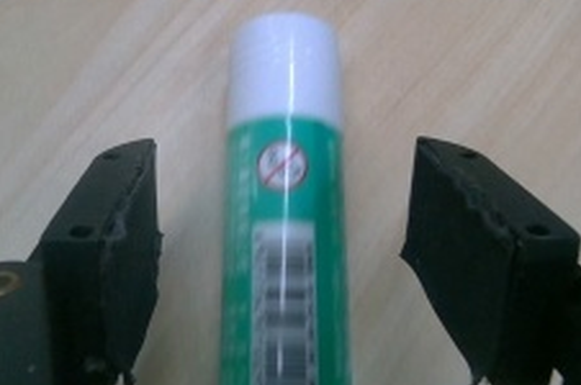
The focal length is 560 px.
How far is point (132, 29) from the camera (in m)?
0.15
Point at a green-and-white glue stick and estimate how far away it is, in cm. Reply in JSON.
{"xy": [286, 381], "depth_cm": 9.9}
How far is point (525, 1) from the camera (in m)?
0.17
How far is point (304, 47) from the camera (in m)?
0.13
